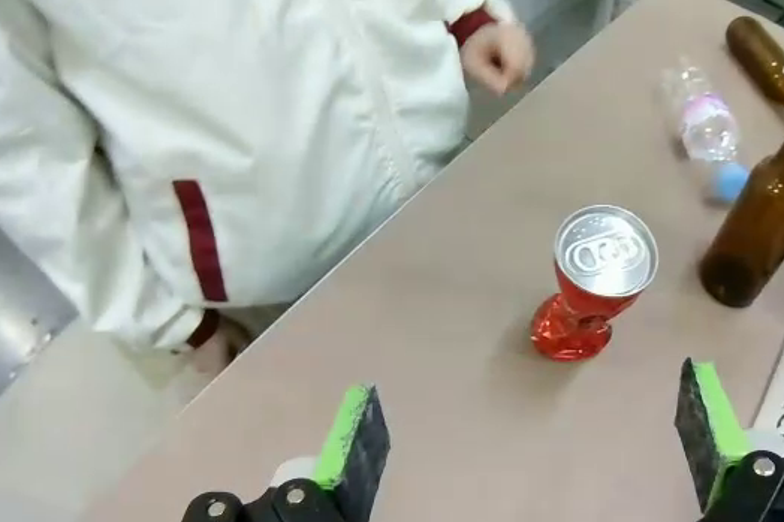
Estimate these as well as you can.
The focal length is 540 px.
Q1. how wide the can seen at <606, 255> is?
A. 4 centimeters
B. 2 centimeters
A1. A

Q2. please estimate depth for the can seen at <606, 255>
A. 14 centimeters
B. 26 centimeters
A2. B

